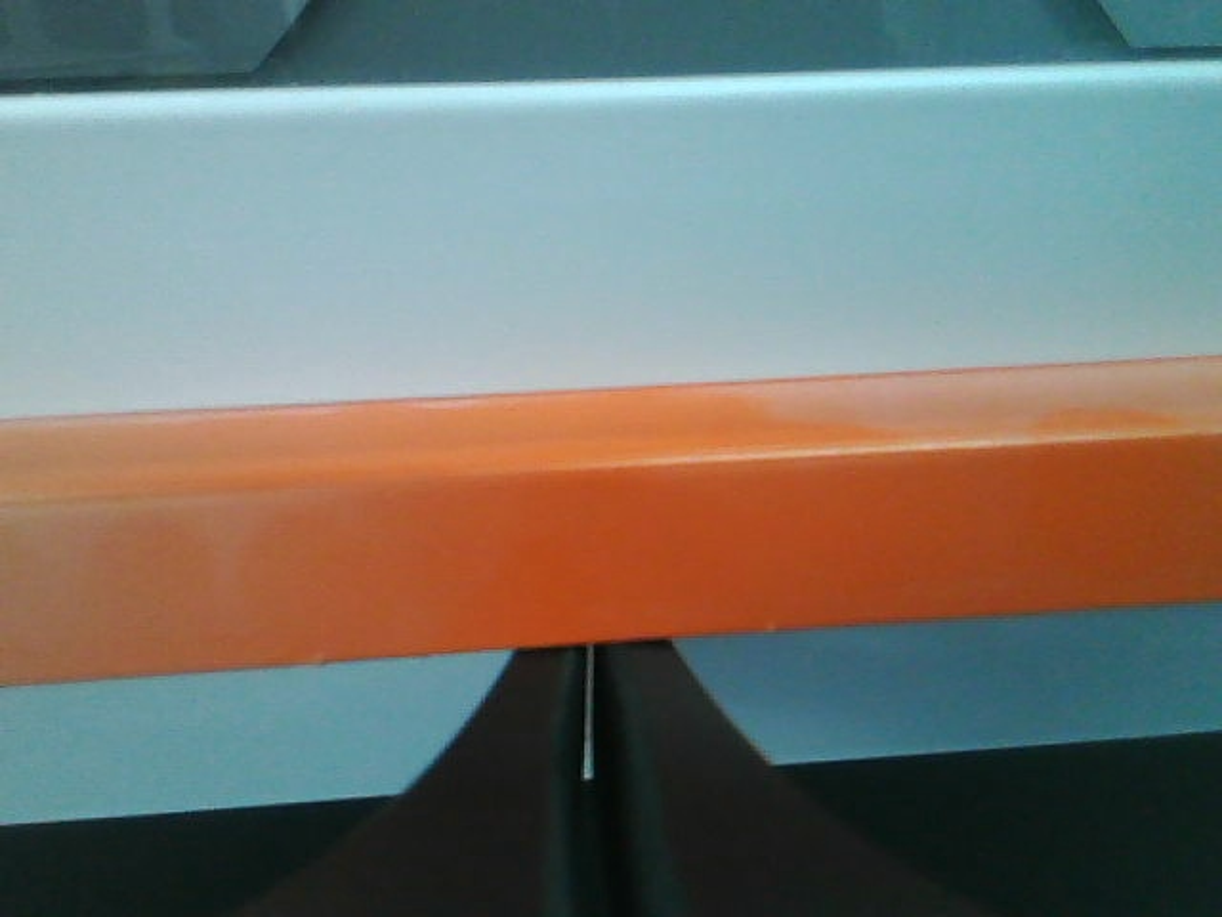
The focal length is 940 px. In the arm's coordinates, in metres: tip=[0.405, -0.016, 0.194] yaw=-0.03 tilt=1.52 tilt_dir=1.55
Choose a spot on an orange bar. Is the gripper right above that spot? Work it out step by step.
Orange bar: at (611, 518)
Going straight down, the gripper lands at: (591, 651)
Gap right in the picture ≈ 0.002 m
Gap up in the picture ≈ -0.010 m, ignoring height (the point only appears above the landing spot because of the viewpoint)
Picture right, in the arm's axes = (cos(yaw), sin(yaw)) = (cos(-0.03), sin(-0.03)) = (1.000, -0.030)
Picture up, in the arm's axes = (-sin(yaw), cos(yaw)) = (0.030, 1.000)
Move = gap right * picture right + gap up * picture up = 0.002 * (1.000, -0.030) + (-0.010) * (0.030, 1.000) = (0.002, -0.010) m
Goal = tip + move = (0.405, -0.016) + (0.002, -0.010) = (0.407, -0.026) m
Distance to move = sqrt(0.002^2 + (-0.010)^2) = 0.010 m
Lined up (within 0.02 m)? 0.010 < 0.02, so yes
